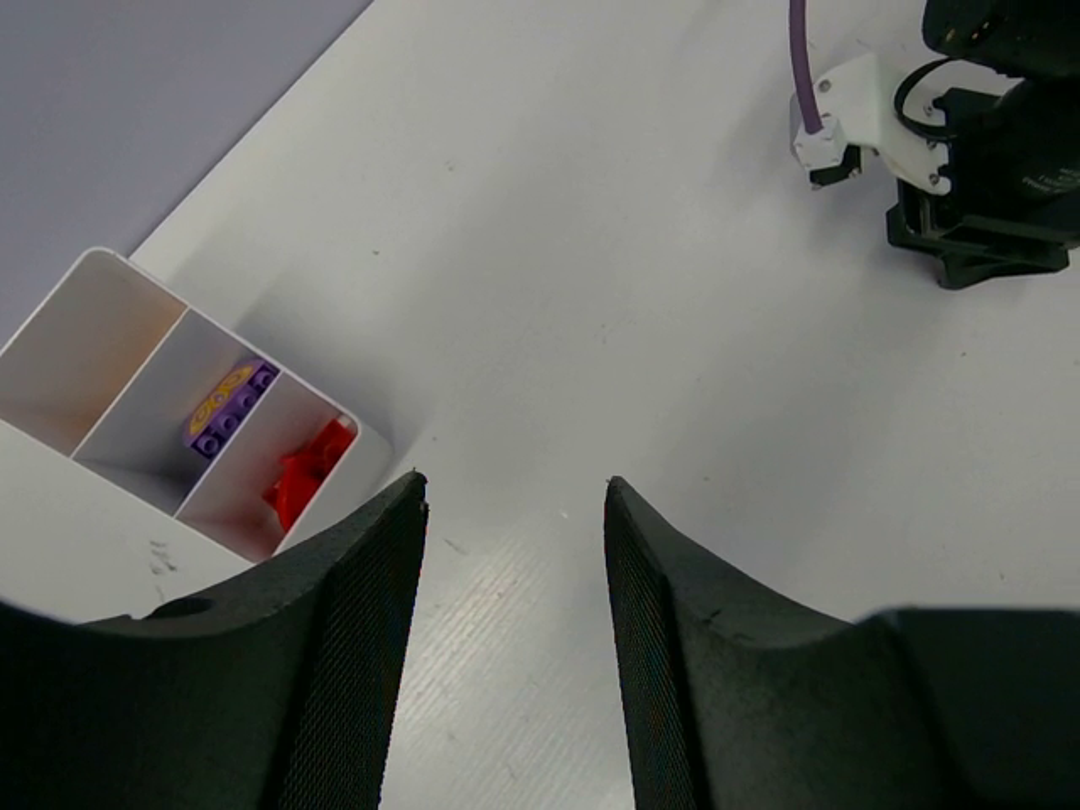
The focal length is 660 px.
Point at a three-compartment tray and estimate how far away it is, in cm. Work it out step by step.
Location: (107, 372)
Edge pixels: (136, 497), (241, 340)
Apparent size = √((241 - 136)² + (497 - 340)²) = 189 px
Physical size ≈ 10.2 cm
Distance from the camera = focal length · physical size / apparent size = 660 · 10.2 / 189 = 35.6 cm
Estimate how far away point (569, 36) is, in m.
0.493
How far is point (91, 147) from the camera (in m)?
0.409
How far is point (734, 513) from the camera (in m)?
0.402
